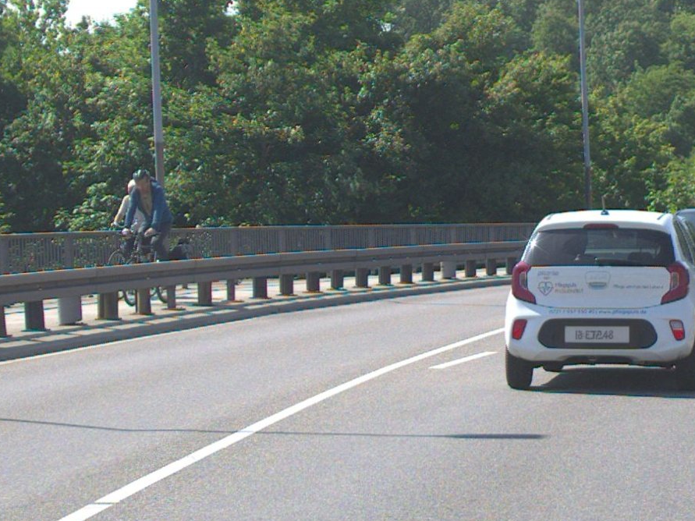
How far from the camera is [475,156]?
6702 centimetres

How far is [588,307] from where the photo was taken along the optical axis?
21293 millimetres

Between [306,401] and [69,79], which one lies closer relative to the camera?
[306,401]

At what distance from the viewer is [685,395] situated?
21.3 metres

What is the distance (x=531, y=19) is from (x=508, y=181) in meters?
6.28

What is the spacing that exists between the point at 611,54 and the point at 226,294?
32230mm

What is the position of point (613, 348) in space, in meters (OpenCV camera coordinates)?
(2.12, 0.70, 21.29)

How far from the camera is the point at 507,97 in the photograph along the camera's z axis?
6724 cm

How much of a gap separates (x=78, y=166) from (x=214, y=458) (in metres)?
58.9

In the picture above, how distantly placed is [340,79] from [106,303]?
34.2 meters

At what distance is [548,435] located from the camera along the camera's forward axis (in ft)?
57.0

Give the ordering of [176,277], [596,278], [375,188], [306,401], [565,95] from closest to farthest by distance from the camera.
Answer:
[306,401] < [596,278] < [176,277] < [375,188] < [565,95]

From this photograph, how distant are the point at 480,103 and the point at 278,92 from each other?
532 cm

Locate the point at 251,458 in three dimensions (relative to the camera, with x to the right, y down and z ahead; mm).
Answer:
(-566, 1159, 15781)

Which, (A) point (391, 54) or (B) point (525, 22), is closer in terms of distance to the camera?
(A) point (391, 54)

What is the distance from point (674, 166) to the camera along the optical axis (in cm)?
7971

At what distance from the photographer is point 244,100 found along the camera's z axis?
6549 cm

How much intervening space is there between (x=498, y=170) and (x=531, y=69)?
2.70m

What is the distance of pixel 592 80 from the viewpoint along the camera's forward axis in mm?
70486

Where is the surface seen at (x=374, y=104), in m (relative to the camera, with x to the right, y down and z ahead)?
(0.66, -3.84, 66.26)

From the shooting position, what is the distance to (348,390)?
2140 cm

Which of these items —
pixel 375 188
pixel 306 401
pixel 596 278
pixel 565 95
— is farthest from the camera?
pixel 565 95
